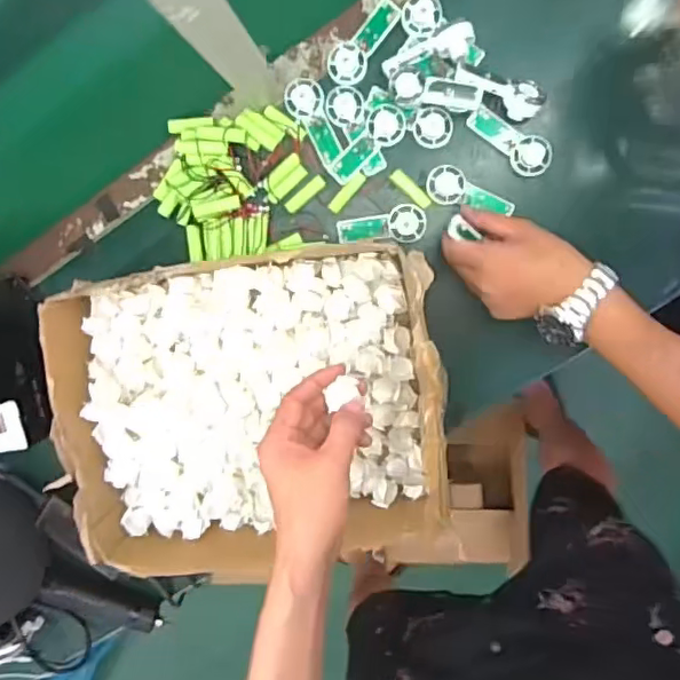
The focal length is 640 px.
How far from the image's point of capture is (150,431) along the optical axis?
0.66 meters

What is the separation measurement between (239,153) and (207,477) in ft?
1.12

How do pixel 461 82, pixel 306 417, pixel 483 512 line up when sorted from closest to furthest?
pixel 306 417 < pixel 461 82 < pixel 483 512

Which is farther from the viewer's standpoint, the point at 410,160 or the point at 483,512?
the point at 483,512

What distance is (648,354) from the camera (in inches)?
22.92

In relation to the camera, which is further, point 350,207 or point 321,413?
point 350,207

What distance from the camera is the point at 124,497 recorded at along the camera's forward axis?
699mm

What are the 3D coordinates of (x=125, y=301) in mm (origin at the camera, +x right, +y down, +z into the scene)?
(-223, -40, 669)

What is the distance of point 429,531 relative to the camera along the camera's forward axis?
58.7 cm

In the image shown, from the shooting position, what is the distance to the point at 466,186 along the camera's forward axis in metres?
0.67

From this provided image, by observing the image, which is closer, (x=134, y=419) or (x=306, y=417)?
(x=306, y=417)

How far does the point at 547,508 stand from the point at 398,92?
0.58 meters

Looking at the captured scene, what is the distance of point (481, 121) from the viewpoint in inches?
25.94

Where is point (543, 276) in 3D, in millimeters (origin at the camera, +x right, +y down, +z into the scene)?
(188, -59, 598)

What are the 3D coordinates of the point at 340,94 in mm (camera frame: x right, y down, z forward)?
(1, -253, 664)

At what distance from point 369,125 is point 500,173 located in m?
0.15

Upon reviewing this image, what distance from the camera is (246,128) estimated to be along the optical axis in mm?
676

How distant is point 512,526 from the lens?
131.2cm

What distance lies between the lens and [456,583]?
53.66 inches

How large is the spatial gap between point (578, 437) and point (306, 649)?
86.2 cm

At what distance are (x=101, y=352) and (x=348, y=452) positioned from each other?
1.043 feet

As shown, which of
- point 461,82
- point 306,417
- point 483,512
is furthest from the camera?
point 483,512

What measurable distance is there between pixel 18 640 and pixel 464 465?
0.96m
